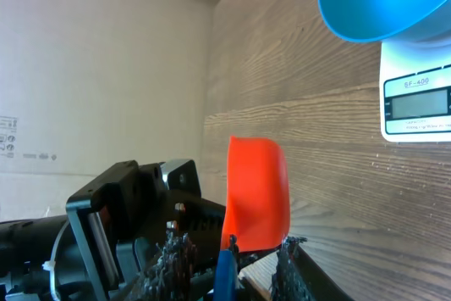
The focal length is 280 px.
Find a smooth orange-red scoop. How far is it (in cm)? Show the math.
Pixel: (255, 220)
Edges: (254, 250), (262, 138)
Size in the image = √((262 − 254)² + (250 − 138)²) = 112 px
True size ≈ 5.7 cm
Distance from the camera = focal length × true size ÷ size in the image = 280 × 5.7 ÷ 112 = 14.2 cm
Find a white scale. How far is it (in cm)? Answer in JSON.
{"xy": [446, 83], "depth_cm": 23.0}
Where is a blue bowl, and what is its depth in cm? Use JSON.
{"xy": [363, 20], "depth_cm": 24.8}
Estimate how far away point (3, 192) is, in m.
0.713
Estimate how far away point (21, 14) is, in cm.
70.8
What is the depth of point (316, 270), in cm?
6.9
